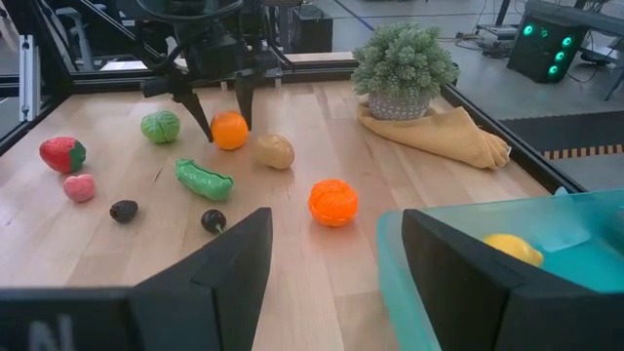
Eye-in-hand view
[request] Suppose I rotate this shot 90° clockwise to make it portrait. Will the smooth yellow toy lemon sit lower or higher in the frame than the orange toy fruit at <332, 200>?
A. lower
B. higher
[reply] A
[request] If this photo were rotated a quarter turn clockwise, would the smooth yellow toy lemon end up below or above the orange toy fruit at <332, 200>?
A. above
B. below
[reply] B
